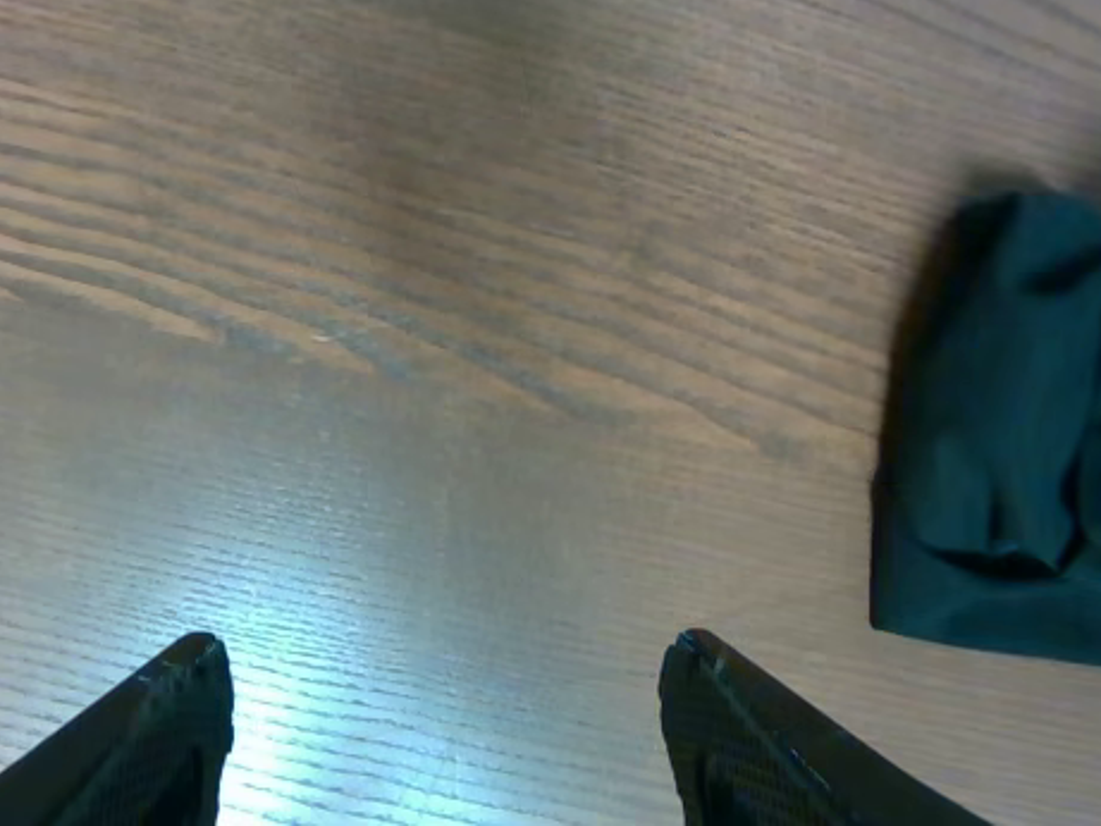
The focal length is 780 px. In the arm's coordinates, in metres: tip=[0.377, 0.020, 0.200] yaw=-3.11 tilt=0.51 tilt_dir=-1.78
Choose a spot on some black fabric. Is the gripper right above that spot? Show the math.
Black fabric: pixel (1042, 512)
Where the gripper would land: (376, 502)
Error right in the picture ≈ 0.260 m
Error up in the picture ≈ -0.002 m
Picture right, in the arm's axes = (cos(yaw), sin(yaw)) = (cos(-3.11), sin(-3.11)) = (-1.000, -0.032)
Picture up, in the arm's axes = (-sin(yaw), cos(yaw)) = (0.032, -1.000)
Move = error right * picture right + error up * picture up = 0.260 * (-1.000, -0.032) + (-0.002) * (0.032, -1.000) = (-0.260, -0.006) m
Goal = tip + move = (0.377, 0.020) + (-0.260, -0.006) = (0.117, 0.014) m
Distance to move = sqrt((-0.260)^2 + (-0.006)^2) = 0.260 m
Lined up (within 0.02 m)? 0.260 >= 0.02, so no
